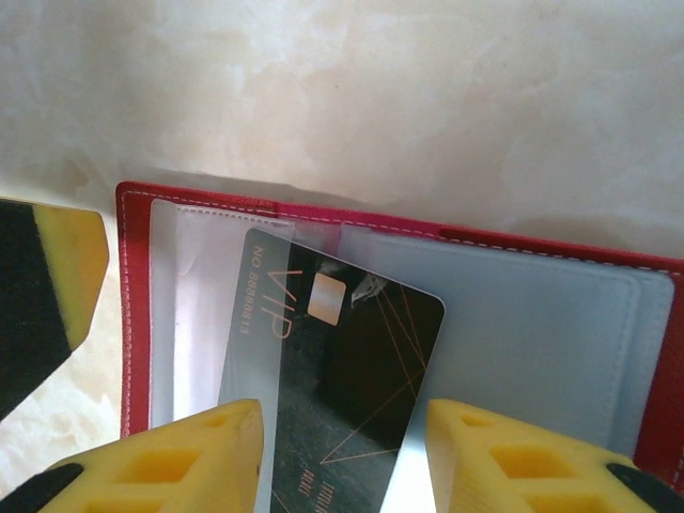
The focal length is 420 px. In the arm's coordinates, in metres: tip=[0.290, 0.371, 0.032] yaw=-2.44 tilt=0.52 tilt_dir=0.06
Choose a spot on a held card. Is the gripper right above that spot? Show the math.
Held card: at (342, 363)
Spot straight below the gripper: (362, 399)
Error right in the picture ≈ -0.006 m
Error up in the picture ≈ 0.009 m
Picture right, in the arm's axes = (cos(yaw), sin(yaw)) = (cos(-2.44), sin(-2.44)) = (-0.764, -0.645)
Picture up, in the arm's axes = (-sin(yaw), cos(yaw)) = (0.645, -0.764)
Move = error right · picture right + error up · picture up = -0.006 · (-0.764, -0.645) + 0.009 · (0.645, -0.764) = (0.010, -0.003) m
Target = tip + move = (0.290, 0.371) + (0.010, -0.003) = (0.300, 0.368) m
Length of the move = √(0.010² + (-0.003)²) = 0.010 m
Lined up (within 0.02 m)? 0.010 < 0.02, so yes
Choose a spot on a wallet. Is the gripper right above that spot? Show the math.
Wallet: at (556, 321)
Spot straight below the gripper: (362, 399)
Error right in the picture ≈ 0.042 m
Error up in the picture ≈ 0.022 m
Picture right, in the arm's axes = (cos(yaw), sin(yaw)) = (cos(-2.44), sin(-2.44)) = (-0.764, -0.645)
Picture up, in the arm's axes = (-sin(yaw), cos(yaw)) = (0.645, -0.764)
Move = error right · picture right + error up · picture up = 0.042 · (-0.764, -0.645) + 0.022 · (0.645, -0.764) = (-0.018, -0.044) m
Target = tip + move = (0.290, 0.371) + (-0.018, -0.044) = (0.272, 0.327) m
Length of the move = √((-0.018)² + (-0.044)²) = 0.048 m
Lined up (within 0.02 m)? 0.048 ≥ 0.02, so no
